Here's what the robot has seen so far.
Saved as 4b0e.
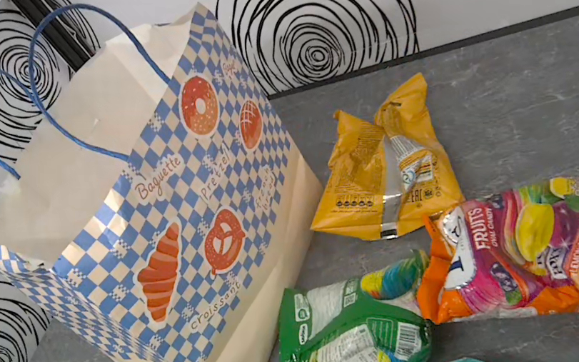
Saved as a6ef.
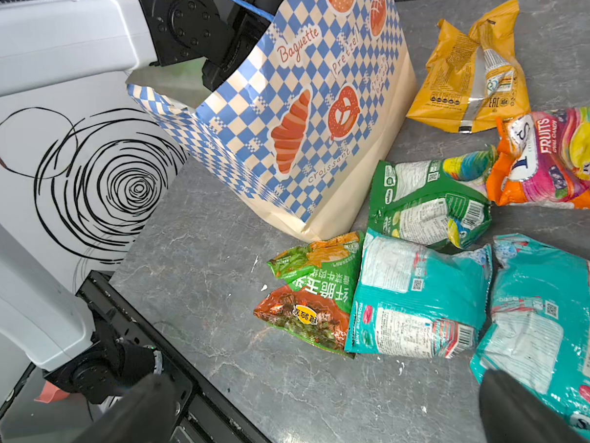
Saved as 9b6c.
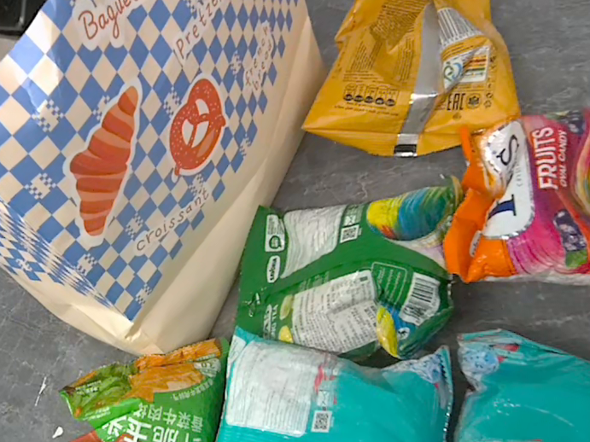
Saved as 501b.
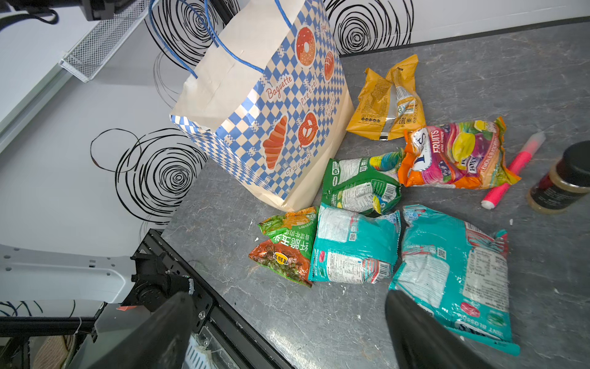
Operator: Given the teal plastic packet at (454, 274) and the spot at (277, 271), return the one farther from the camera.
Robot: spot at (277, 271)
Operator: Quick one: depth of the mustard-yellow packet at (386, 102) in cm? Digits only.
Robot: 42.8
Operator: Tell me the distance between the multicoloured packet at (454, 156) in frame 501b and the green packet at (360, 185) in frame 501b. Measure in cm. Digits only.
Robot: 15.1
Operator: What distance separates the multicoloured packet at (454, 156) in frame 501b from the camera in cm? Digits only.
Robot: 33.3
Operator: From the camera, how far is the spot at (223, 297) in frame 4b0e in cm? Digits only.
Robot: 41.3
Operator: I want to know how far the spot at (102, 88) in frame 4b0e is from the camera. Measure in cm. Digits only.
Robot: 52.1
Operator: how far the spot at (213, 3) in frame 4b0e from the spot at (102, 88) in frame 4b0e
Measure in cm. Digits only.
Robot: 33.1
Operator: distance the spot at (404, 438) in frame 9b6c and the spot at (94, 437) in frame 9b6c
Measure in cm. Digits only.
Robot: 19.3
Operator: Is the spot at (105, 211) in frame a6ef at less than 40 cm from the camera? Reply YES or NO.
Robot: NO
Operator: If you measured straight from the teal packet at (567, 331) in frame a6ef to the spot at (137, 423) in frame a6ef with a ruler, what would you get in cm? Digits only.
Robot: 32.0
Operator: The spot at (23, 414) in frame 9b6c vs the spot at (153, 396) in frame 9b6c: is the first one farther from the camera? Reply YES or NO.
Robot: YES
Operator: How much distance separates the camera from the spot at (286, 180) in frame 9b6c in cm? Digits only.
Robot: 50.6
